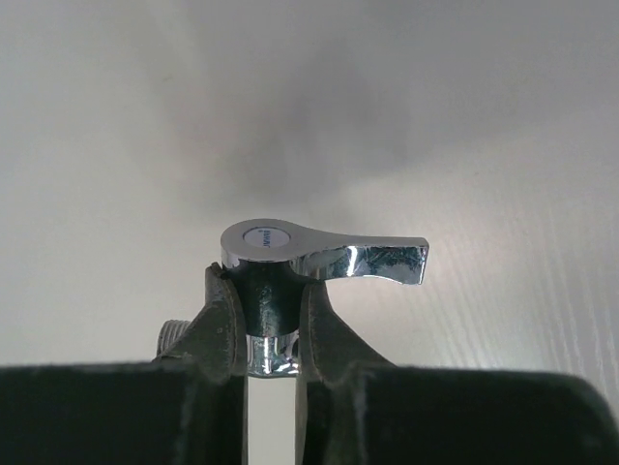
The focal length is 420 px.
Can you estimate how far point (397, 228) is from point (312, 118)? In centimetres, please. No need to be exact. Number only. 6
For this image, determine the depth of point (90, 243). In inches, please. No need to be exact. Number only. 9
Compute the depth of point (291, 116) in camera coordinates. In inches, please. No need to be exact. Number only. 6
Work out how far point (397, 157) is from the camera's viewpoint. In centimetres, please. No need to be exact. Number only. 16
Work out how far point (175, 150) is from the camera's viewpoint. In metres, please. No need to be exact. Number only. 0.18
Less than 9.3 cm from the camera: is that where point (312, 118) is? No
